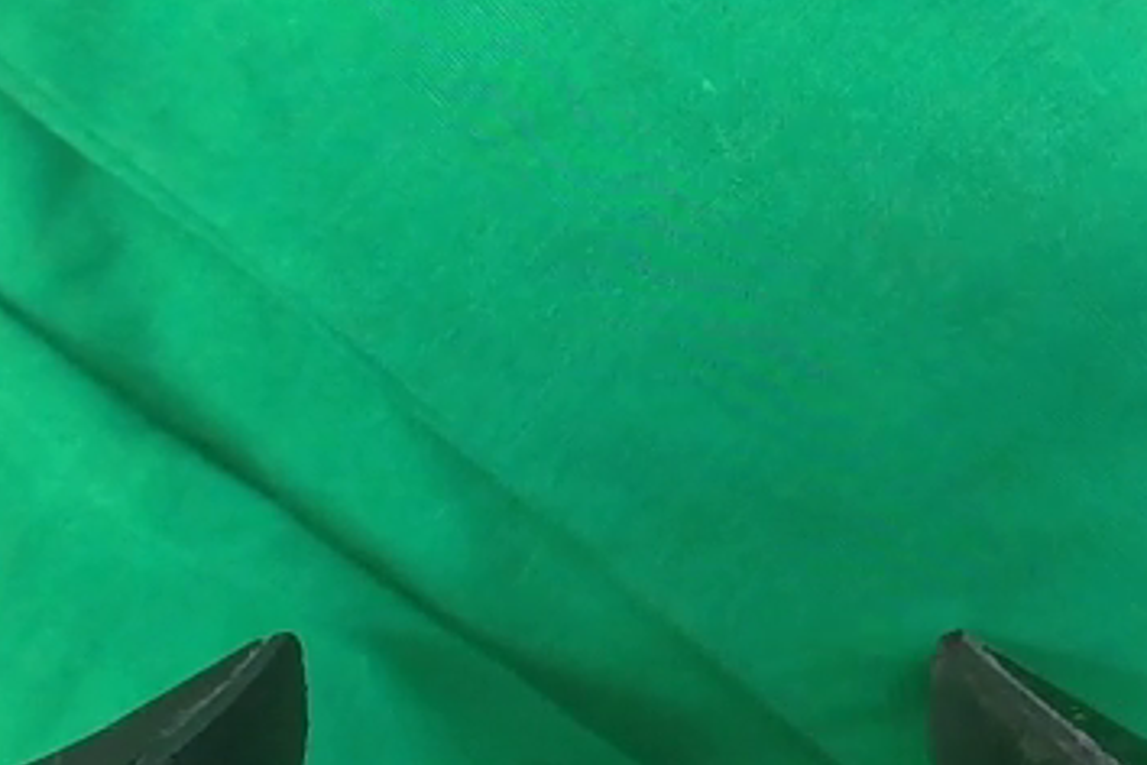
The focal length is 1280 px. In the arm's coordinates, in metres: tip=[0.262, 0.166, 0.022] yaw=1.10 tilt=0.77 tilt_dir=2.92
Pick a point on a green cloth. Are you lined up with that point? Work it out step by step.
Green cloth: pixel (539, 215)
Spot straight below the gripper: (626, 660)
Gap right in the image ≈ -0.010 m
Gap up in the image ≈ 0.052 m
Image right, in the arm's axes = (cos(yaw), sin(yaw)) = (cos(1.10), sin(1.10)) = (0.454, 0.891)
Image up, in the arm's axes = (-sin(yaw), cos(yaw)) = (-0.891, 0.454)
Move = gap right × image right + gap up × image up = -0.010 × (0.454, 0.891) + 0.052 × (-0.891, 0.454) = (-0.051, 0.015) m
New position = tip + move = (0.262, 0.166) + (-0.051, 0.015) = (0.211, 0.181) m
Distance to move = √((-0.051)² + 0.015²) = 0.053 m
Lined up (within 0.02 m)? 0.053 ≥ 0.02, so no
